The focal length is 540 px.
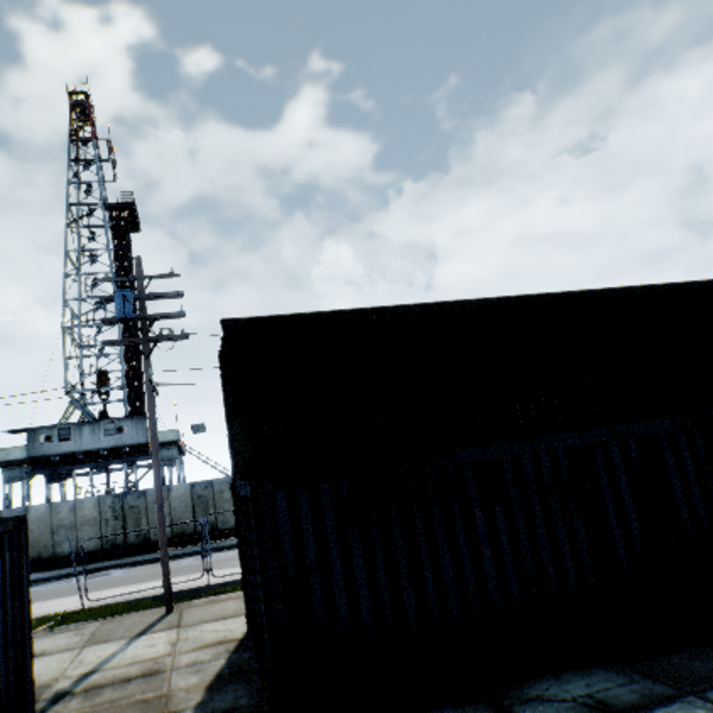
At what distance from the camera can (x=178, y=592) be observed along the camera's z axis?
16397mm

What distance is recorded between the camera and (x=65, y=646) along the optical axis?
11530 millimetres

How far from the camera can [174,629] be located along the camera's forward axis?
1179 cm

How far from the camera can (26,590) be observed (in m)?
6.64

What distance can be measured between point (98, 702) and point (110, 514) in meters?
22.6

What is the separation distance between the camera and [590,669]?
7173mm

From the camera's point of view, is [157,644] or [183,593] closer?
[157,644]

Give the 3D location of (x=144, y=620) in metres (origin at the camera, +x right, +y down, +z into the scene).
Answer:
(-5.35, 6.68, 12.97)

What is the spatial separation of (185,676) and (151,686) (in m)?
0.55

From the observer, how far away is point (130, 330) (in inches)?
1548

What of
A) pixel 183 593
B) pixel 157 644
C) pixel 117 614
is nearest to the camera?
pixel 157 644

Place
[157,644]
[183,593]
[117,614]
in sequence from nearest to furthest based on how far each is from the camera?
1. [157,644]
2. [117,614]
3. [183,593]

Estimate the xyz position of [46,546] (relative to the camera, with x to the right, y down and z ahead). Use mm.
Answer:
(-16477, 10189, 27069)

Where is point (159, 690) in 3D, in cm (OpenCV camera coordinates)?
(-315, 533, 822)

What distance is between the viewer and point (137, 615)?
13.6m

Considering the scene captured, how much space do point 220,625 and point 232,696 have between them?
168 inches

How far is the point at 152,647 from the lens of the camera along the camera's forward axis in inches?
416

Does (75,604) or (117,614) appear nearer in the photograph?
(117,614)

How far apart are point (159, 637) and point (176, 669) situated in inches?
100.0

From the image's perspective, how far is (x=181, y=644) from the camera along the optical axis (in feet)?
34.6

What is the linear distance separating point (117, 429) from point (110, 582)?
12.8 metres

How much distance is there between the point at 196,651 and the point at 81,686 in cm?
203
